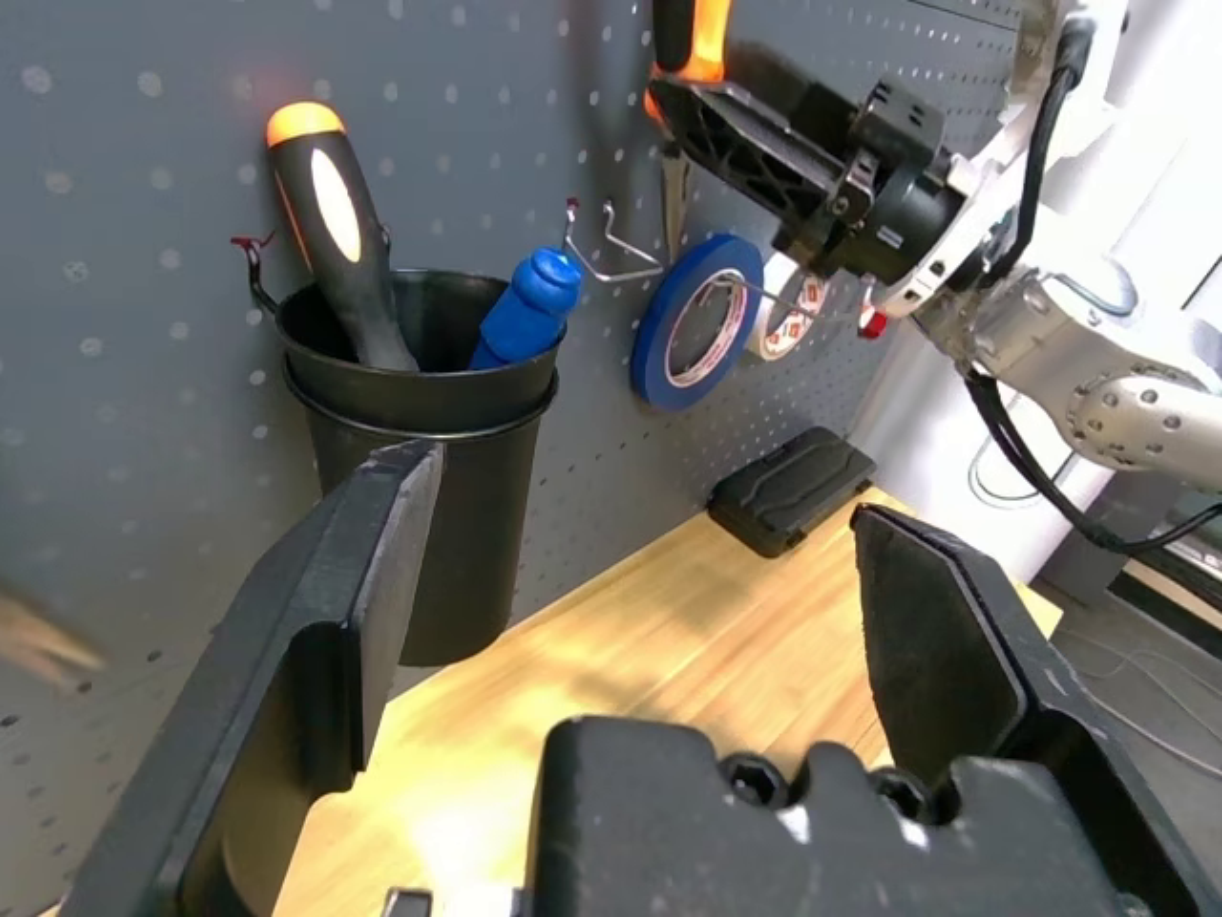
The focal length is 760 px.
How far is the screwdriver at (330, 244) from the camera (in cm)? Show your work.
True size ≈ 2.4 cm
Opposite edges: (303, 254), (381, 227)
Size in pixels = √((381 - 303)² + (254 - 227)²) = 83 px
Distance = focal length × true size / size in pixels = 760 × 2.4 / 83 = 22.0 cm
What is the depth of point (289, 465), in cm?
29.7
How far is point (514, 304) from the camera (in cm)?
20.7
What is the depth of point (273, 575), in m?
0.083
